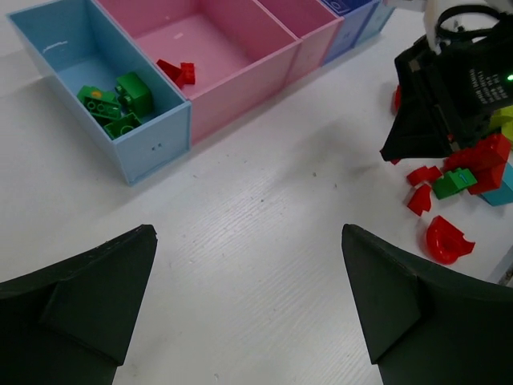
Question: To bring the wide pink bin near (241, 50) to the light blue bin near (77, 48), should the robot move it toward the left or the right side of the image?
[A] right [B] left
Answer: B

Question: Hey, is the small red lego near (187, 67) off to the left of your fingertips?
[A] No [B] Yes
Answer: B

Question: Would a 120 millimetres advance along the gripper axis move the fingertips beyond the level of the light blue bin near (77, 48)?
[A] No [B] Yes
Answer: A

